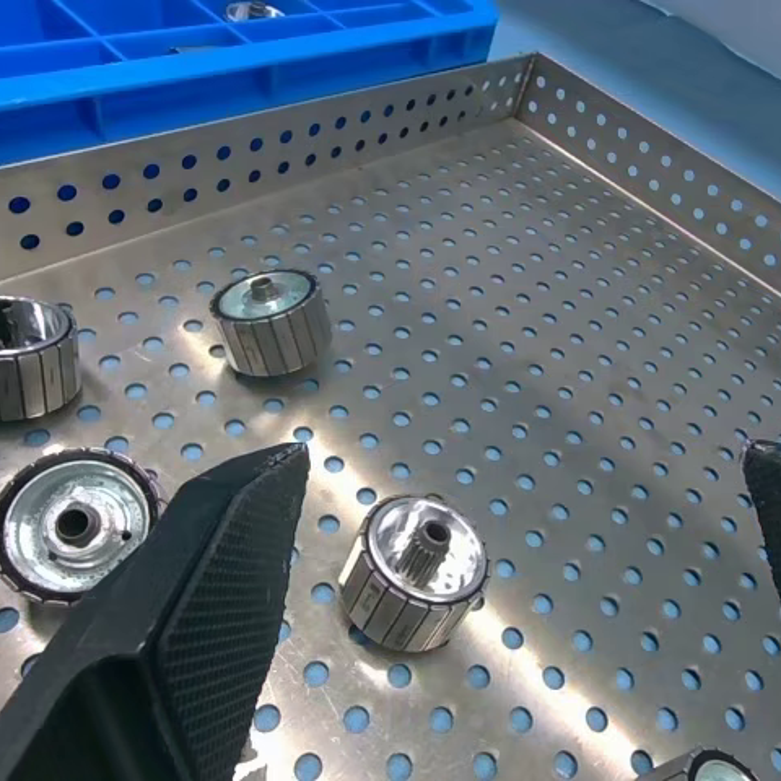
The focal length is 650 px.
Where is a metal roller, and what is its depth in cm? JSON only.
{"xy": [274, 321], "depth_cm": 22.4}
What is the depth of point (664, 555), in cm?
23.5
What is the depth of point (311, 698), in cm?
17.4
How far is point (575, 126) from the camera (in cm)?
41.1
